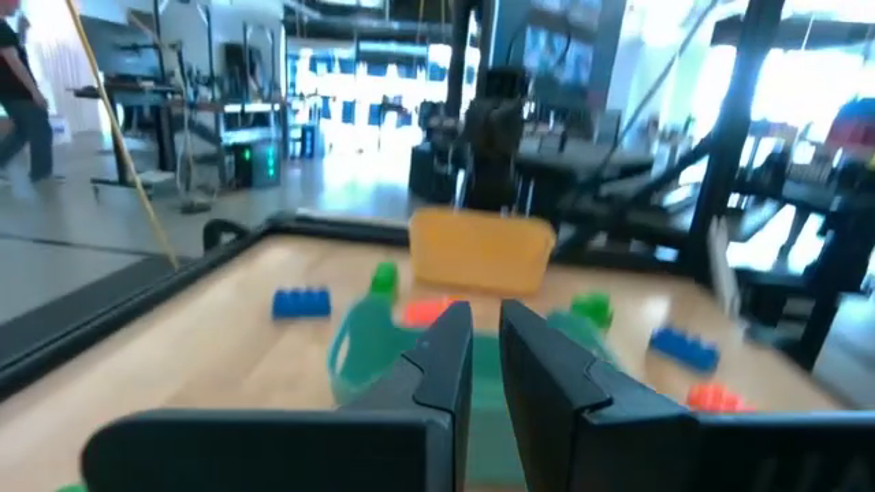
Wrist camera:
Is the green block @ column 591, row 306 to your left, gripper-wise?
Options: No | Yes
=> No
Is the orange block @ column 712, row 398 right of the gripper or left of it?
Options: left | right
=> right
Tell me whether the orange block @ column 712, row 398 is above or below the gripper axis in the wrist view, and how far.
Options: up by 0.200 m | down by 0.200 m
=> down by 0.200 m
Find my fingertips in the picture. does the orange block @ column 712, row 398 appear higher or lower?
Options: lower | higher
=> lower
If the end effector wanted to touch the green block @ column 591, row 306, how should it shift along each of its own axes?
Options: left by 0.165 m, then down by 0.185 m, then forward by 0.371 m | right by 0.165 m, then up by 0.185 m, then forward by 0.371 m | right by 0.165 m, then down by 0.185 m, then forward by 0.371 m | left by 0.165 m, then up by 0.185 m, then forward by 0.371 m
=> right by 0.165 m, then down by 0.185 m, then forward by 0.371 m
